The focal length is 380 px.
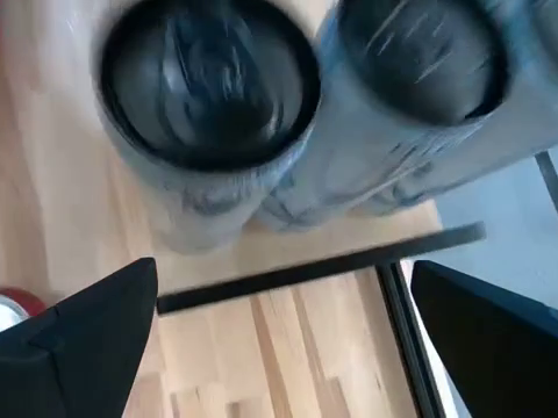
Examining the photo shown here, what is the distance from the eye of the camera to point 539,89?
0.382 ft

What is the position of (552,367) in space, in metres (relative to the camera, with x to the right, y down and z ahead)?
(0.047, 0.027, 0.066)

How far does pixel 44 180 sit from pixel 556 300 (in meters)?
1.740

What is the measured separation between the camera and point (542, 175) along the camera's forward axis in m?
1.605

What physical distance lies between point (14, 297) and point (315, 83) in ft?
0.769

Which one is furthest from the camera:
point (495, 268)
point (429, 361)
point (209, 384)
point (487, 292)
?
point (495, 268)

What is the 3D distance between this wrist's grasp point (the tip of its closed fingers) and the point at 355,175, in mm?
44

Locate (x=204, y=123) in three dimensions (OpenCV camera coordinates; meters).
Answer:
(-0.017, -0.020, 0.086)

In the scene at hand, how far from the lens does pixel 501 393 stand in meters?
0.077

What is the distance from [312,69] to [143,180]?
0.052 m

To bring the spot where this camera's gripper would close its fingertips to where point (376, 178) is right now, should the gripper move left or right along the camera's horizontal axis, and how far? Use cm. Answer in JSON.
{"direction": "right", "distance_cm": 3.0}

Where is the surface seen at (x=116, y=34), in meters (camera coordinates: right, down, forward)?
(-0.039, -0.042, 0.087)

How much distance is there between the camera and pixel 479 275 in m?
1.424

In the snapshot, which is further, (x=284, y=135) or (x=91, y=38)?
(x=91, y=38)

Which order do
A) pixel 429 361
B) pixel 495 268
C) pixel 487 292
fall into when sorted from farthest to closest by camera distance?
pixel 495 268 → pixel 429 361 → pixel 487 292

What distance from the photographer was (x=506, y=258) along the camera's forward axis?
1.467 m

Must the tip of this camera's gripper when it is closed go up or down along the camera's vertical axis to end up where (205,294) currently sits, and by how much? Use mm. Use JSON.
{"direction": "down", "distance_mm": 26}

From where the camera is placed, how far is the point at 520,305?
0.079 m

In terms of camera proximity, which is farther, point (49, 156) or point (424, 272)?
point (49, 156)

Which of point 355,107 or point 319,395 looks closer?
point 355,107

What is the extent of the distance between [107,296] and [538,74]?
13.4cm

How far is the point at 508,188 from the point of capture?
1.547 meters

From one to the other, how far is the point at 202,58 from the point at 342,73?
0.120ft

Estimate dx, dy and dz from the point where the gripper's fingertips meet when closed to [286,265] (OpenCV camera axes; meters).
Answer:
(0.000, 0.016, 0.121)

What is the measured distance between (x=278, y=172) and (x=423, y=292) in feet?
0.168

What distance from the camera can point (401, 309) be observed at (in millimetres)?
392

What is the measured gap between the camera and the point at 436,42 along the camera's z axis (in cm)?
10.8
